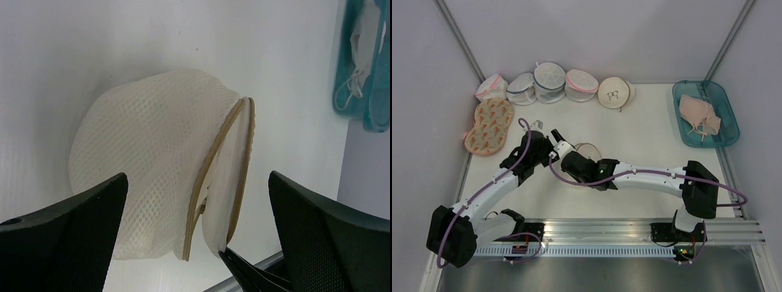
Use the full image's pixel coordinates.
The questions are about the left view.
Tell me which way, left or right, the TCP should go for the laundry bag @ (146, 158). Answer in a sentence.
Pretty sure it's left.
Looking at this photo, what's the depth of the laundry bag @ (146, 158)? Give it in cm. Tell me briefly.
20.7 cm from the camera.
